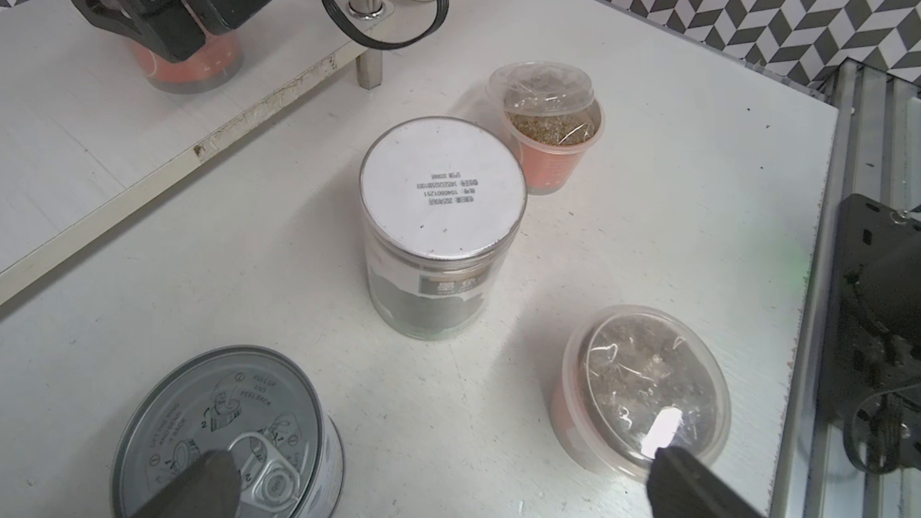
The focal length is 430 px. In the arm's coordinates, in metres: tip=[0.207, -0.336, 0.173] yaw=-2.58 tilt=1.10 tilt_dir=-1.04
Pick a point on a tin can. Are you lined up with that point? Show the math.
Tin can: at (194, 401)
Going straight down, the gripper lands at: (399, 508)
Error right in the picture ≈ -0.083 m
Error up in the picture ≈ 0.027 m
Picture right, in the arm's axes = (cos(yaw), sin(yaw)) = (cos(-2.58), sin(-2.58)) = (-0.846, -0.533)
Picture up, in the arm's axes = (-sin(yaw), cos(yaw)) = (0.533, -0.846)
Move = error right * picture right + error up * picture up = -0.083 * (-0.846, -0.533) + 0.027 * (0.533, -0.846) = (0.085, 0.021) m
New position = tip + move = (0.207, -0.336) + (0.085, 0.021) = (0.292, -0.315) m
Length of the move = sqrt(0.085^2 + 0.021^2) = 0.088 m
Lined up (within 0.02 m)? 0.088 >= 0.02, so no
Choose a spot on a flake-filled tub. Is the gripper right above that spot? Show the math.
Flake-filled tub: at (644, 387)
Going straight down, the gripper lands at: (399, 508)
Error right in the picture ≈ 0.113 m
Error up in the picture ≈ 0.042 m
Picture right, in the arm's axes = (cos(yaw), sin(yaw)) = (cos(-2.58), sin(-2.58)) = (-0.846, -0.533)
Picture up, in the arm's axes = (-sin(yaw), cos(yaw)) = (0.533, -0.846)
Move = error right * picture right + error up * picture up = 0.113 * (-0.846, -0.533) + 0.042 * (0.533, -0.846) = (-0.073, -0.096) m
New position = tip + move = (0.207, -0.336) + (-0.073, -0.096) = (0.134, -0.432) m
Length of the move = sqrt((-0.073)^2 + (-0.096)^2) = 0.121 m
Lined up (within 0.02 m)? 0.121 >= 0.02, so no
